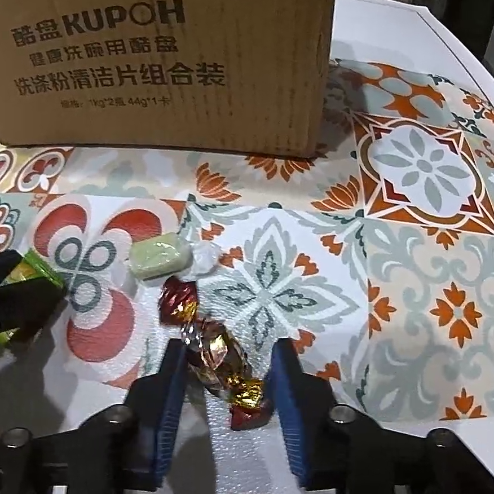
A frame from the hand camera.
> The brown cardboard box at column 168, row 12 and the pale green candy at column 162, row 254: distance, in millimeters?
110 millimeters
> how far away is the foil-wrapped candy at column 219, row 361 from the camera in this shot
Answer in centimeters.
12.2 centimeters
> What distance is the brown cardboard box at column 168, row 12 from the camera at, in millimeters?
125 millimeters
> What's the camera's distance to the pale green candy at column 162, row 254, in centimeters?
15.2 centimeters
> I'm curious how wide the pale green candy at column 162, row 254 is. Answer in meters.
0.018 meters
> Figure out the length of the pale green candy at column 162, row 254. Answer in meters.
0.029 meters
